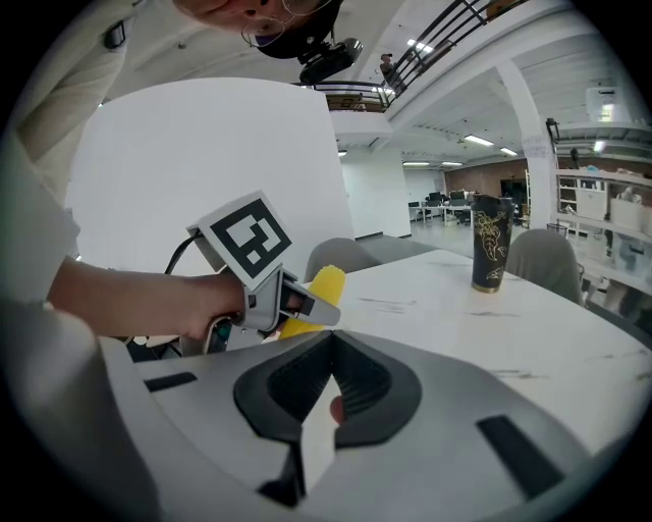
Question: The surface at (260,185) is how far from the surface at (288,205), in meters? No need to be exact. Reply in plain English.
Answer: A string stretched from the surface at (288,205) to the surface at (260,185) would measure 0.28 metres.

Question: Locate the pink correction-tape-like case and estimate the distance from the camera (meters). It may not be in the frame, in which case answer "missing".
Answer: missing

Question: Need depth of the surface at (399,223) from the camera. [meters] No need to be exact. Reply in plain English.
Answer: The range from the camera to the surface at (399,223) is 4.42 metres.

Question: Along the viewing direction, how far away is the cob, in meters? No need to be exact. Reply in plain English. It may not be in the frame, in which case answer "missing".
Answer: The estimated depth of the cob from the camera is 0.23 metres.

